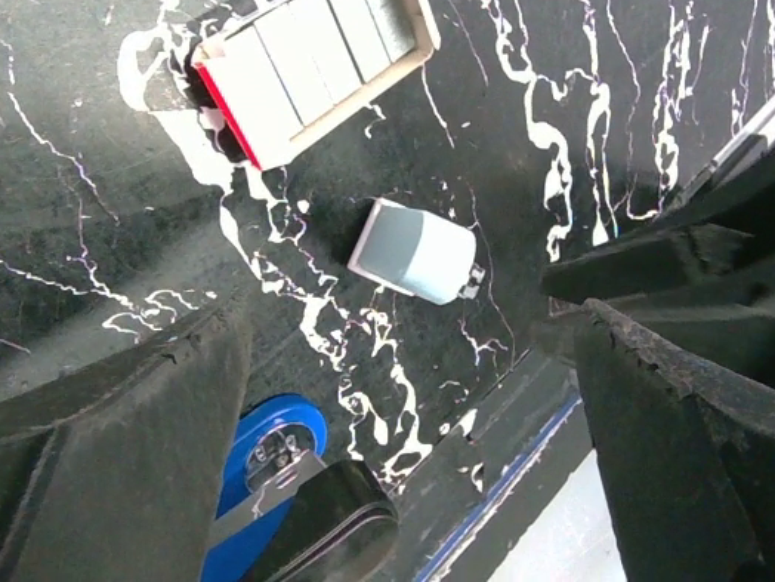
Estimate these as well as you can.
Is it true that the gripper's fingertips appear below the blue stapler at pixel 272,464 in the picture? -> no
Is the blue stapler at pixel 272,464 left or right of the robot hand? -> left
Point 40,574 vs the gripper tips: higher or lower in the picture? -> lower
